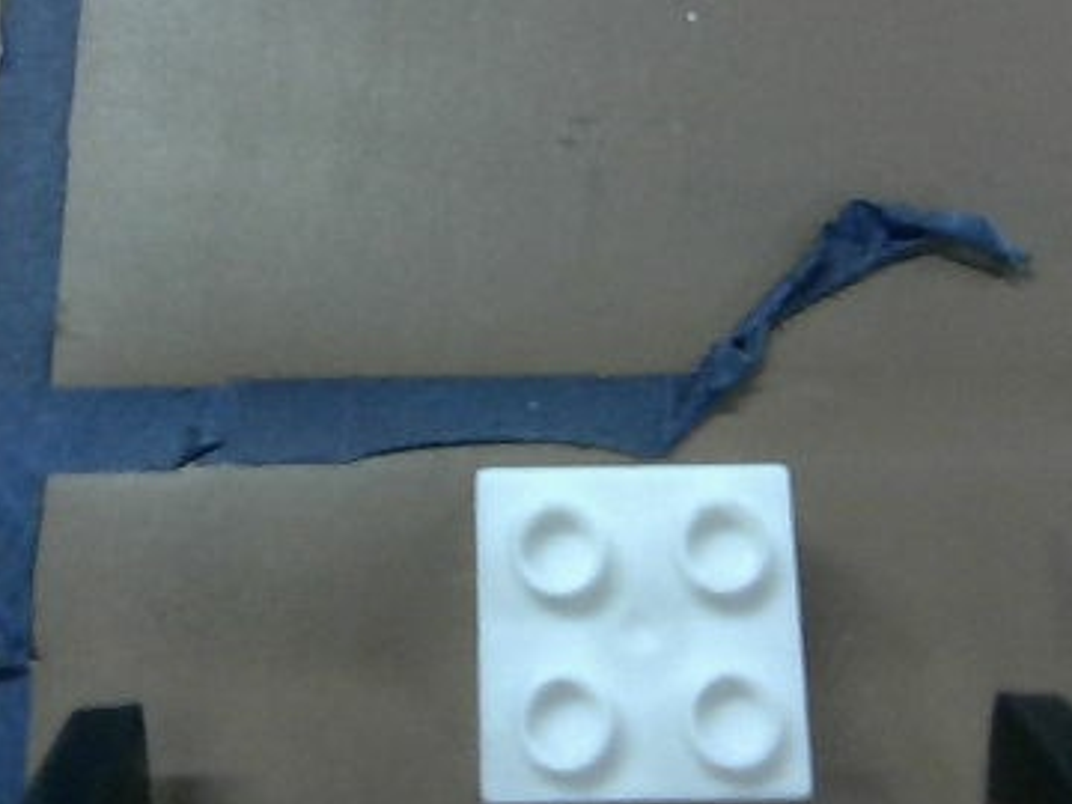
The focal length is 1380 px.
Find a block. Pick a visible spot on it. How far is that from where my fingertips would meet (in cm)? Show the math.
Where the fingertips would meet: at (564, 743), depth ~ 16.0 cm
Block: at (641, 620), depth ~ 13.5 cm
Ahead = object depth - fingertip depth = 13.5 - 16.0 = -2.5 cm
Right of the fingertips ~ 0.6 cm
Down from the fingertips ~ -2.1 cm
Distance = sqrt(ahead**2 + right**2 + down**2) = sqrt((-2.5)**2 + 0.6**2 + (-2.1)**2) = 3.3 cm
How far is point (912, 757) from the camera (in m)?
0.151
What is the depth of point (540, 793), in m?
0.131
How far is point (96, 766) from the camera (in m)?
0.130
